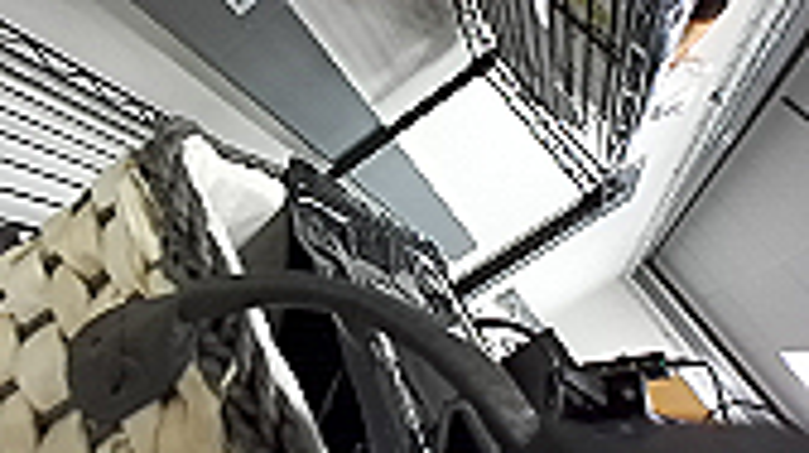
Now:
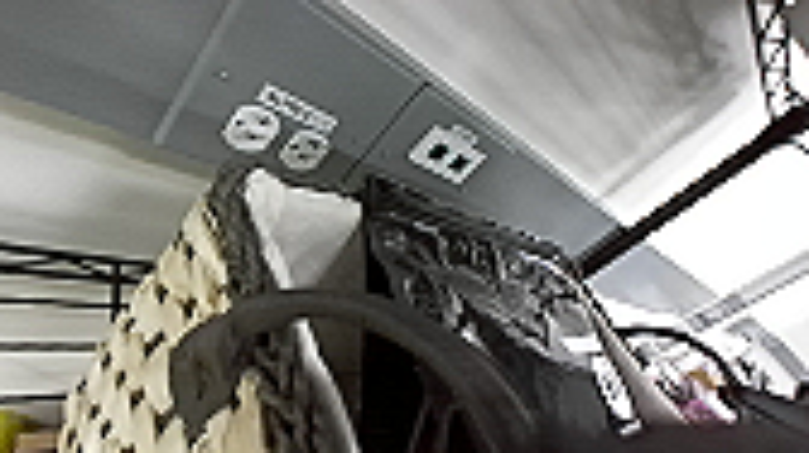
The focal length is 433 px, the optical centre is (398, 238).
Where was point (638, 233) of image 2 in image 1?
[393, 130]
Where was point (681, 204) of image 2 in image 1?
[421, 111]
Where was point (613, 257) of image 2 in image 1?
[376, 149]
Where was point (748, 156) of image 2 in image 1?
[461, 81]
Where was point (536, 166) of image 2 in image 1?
[304, 28]
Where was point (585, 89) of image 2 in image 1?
out of view
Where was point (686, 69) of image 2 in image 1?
[418, 1]
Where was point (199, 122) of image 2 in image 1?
out of view
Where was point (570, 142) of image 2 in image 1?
[340, 35]
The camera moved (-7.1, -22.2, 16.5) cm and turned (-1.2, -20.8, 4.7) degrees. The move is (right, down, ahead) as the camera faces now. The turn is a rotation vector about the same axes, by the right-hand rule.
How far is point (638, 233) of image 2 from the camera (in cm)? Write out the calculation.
Same point in image 1: (393, 130)
Lens distortion: small
Corrected for the turn = (393, 130) rotated by (1.2, 20.8, -4.7) degrees = (547, 107)
Parallax in y = 107 - 233 = -126 px
Pixels from centre = 107 - 238 = -131 px
Depth = (focal length * move down - pixels from centre * move ahead) / parallax = (433 * (-22.2) - (-131) * 16.5) / (-126) = (-9612.6 - (-2161.5)) / (-126) = -7451.1 / (-126) = 59.1 cm
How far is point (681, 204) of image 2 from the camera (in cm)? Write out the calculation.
Same point in image 1: (421, 111)
Lens distortion: small
Corrected for the turn = (421, 111) rotated by (1.2, 20.8, -4.7) degrees = (577, 81)
Parallax in y = 81 - 204 = -123 px
Pixels from centre = 81 - 238 = -157 px
Depth = (focal length * move down - pixels from centre * move ahead) / parallax = (433 * (-22.2) - (-157) * 16.5) / (-123) = (-9612.6 - (-2590.5)) / (-123) = -7022.1 / (-123) = 57.1 cm
